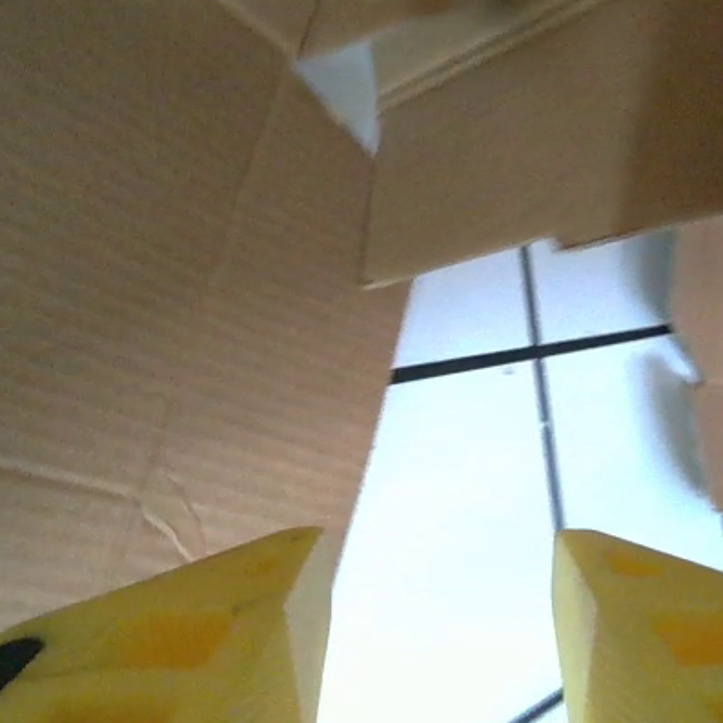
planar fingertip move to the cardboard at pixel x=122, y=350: 6.1 centimetres left, then 0.1 centimetres up
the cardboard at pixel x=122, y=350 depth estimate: 14.0 centimetres
